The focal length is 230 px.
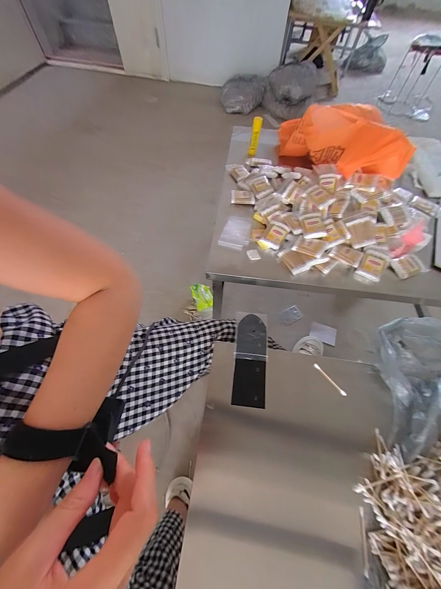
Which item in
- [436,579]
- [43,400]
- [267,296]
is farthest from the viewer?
[267,296]

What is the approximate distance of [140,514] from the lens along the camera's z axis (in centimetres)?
14.1

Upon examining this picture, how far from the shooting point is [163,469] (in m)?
0.750

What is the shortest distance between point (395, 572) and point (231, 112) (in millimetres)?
2903

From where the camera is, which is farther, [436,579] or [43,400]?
[436,579]

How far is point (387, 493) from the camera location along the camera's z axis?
0.336 metres

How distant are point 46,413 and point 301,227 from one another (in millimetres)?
625

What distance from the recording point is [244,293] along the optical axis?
3.525ft

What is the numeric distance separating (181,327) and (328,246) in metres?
0.420

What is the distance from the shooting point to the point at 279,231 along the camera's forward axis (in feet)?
2.026

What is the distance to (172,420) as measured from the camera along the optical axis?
805 mm

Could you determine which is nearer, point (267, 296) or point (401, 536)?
point (401, 536)

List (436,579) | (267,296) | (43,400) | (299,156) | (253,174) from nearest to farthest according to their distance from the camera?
(43,400), (436,579), (253,174), (299,156), (267,296)

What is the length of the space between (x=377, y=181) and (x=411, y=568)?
0.788m

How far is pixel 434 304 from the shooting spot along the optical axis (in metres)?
0.569

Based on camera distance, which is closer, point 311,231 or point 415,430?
point 415,430

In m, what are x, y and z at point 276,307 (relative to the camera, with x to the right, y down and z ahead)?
(0.269, 0.063, 1.090)

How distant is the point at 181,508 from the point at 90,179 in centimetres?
197.8

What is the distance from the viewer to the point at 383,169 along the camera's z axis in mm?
634

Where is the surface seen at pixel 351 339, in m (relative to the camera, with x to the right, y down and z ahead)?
(0.570, 0.198, 0.988)

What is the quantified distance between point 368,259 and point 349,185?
21.5 centimetres

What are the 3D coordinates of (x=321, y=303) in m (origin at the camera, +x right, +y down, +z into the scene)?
(0.493, 0.043, 1.105)

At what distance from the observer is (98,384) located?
8.34 inches
